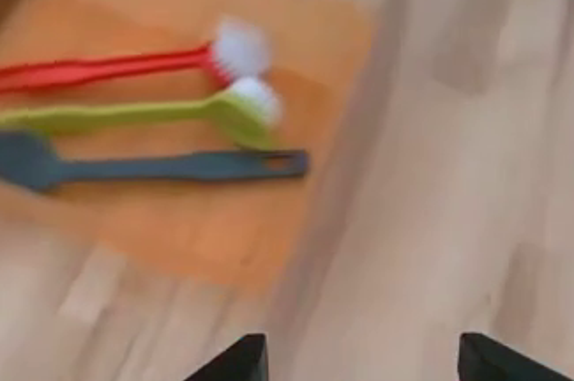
**For a narrow frame that holds only half the photo, left or right, which half should go in so the black brush at (143, 164) is excluded?**
Right.

**After a quarter turn clockwise of the image, which of the red brush at (117, 67) or the black brush at (143, 164) lies closer to the right edge?**
The red brush.

